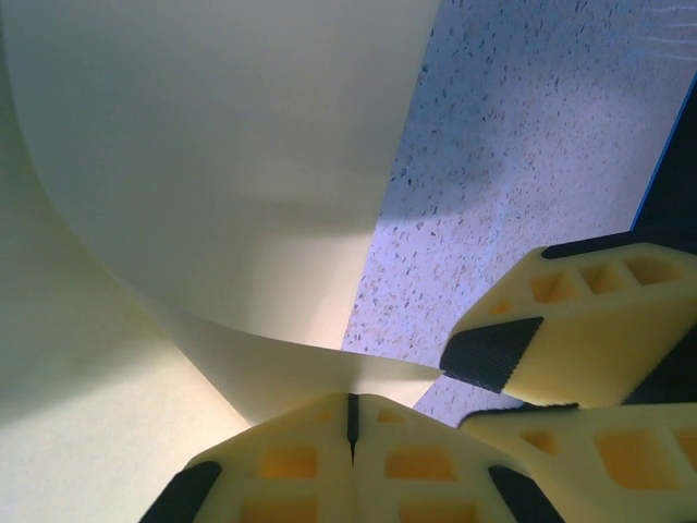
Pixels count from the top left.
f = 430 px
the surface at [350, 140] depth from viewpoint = 116 mm
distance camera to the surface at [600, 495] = 68 mm
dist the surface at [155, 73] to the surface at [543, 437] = 97 mm
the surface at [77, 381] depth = 85 mm
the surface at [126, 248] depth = 83 mm
